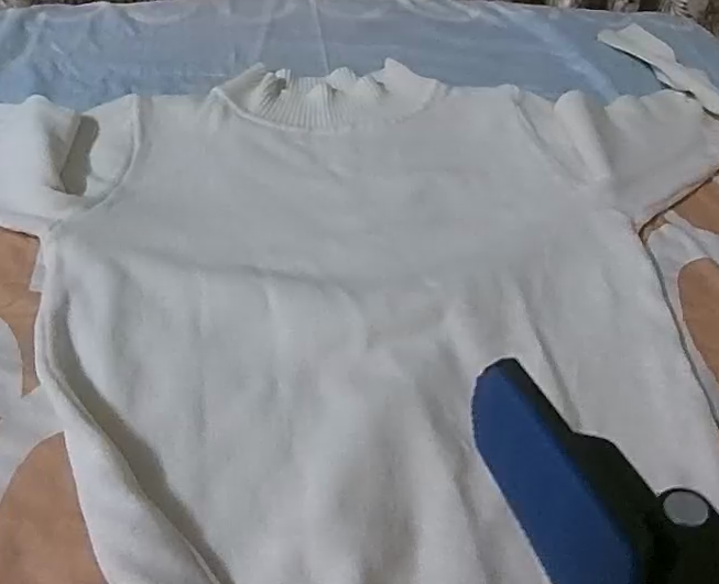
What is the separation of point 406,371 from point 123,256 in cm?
18.3

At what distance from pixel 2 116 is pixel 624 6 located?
84.0 cm

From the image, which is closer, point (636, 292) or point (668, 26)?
point (636, 292)

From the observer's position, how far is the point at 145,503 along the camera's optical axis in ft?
0.926

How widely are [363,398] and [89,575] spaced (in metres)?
0.160

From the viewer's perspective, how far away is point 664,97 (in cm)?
60.4

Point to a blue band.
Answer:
(146, 51)

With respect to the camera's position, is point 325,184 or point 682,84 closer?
point 325,184

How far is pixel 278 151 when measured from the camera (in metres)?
0.489

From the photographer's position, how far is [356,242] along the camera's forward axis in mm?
432

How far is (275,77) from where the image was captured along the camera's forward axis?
54.1 centimetres

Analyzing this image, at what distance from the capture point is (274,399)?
0.348m

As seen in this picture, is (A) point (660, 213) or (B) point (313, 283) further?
(A) point (660, 213)

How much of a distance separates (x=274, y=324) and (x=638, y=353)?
22.1cm

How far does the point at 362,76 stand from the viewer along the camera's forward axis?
58.0 cm

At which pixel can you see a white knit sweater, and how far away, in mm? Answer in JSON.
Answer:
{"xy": [345, 315], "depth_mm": 387}

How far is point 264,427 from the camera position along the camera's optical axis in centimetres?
33.6

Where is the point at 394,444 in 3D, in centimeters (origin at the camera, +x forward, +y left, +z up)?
(33.2, -2.0, -7.6)

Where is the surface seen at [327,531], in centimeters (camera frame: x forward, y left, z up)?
(29.7, 1.0, -11.0)
